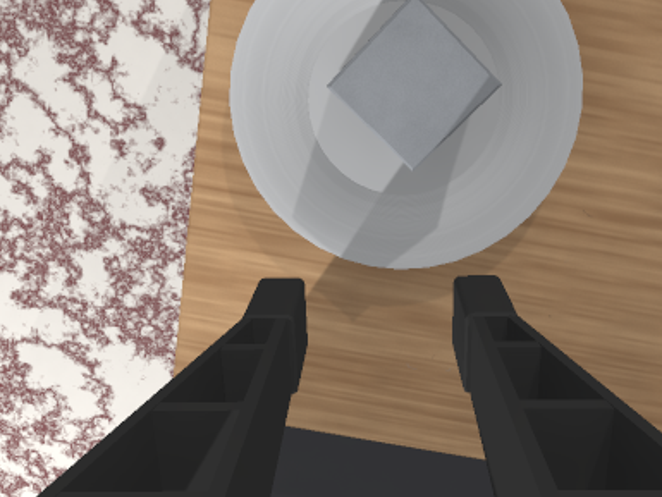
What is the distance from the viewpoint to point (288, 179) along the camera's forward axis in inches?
13.16

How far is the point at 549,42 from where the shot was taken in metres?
0.299

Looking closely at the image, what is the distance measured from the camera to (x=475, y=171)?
1.091 feet

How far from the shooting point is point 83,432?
1.563 meters

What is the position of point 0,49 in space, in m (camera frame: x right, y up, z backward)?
(-0.653, 0.396, -1.263)

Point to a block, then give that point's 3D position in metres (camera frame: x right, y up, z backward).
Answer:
(413, 83), at (0.036, 0.072, -0.268)

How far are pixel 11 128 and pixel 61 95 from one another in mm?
132

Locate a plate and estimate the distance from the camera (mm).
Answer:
(339, 155), 337 mm

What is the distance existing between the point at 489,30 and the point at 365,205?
0.110 metres

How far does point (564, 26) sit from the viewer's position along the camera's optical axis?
0.964 ft

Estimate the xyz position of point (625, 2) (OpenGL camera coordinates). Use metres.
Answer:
(0.147, 0.123, -0.303)

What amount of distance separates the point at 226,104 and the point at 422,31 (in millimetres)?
122

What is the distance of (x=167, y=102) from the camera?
127.4 cm

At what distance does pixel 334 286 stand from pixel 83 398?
1.343 metres

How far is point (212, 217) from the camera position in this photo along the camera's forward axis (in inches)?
14.13

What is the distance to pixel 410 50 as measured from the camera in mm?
264
